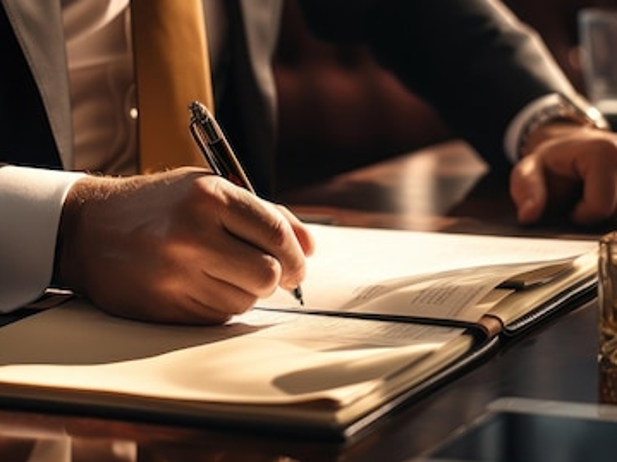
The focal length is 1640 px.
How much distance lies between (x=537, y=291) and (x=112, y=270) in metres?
0.30

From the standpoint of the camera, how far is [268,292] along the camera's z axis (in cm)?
105

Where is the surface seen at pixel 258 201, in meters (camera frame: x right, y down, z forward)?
(-0.03, -0.02, 1.06)

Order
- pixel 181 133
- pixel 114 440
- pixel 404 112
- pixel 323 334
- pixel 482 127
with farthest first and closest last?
1. pixel 404 112
2. pixel 482 127
3. pixel 181 133
4. pixel 323 334
5. pixel 114 440

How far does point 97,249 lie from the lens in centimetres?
110

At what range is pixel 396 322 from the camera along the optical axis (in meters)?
1.06

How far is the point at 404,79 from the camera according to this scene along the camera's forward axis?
7.08ft

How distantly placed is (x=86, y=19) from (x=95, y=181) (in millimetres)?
576

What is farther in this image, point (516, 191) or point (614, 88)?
point (614, 88)

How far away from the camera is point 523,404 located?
863 millimetres

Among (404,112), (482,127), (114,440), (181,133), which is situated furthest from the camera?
(404,112)

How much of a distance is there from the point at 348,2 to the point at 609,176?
0.75 metres

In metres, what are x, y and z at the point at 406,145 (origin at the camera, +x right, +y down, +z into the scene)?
(0.20, -0.17, 3.33)

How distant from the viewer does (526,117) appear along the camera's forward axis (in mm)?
1867

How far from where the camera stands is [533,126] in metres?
1.84

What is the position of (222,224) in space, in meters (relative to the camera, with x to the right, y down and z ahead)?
(-0.06, 0.00, 1.06)

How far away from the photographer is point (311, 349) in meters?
0.96

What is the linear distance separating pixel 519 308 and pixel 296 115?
221 cm

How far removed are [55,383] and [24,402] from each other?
2cm

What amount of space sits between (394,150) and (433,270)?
212cm

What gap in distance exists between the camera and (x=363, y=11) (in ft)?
7.26

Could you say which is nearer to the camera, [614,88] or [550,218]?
[550,218]
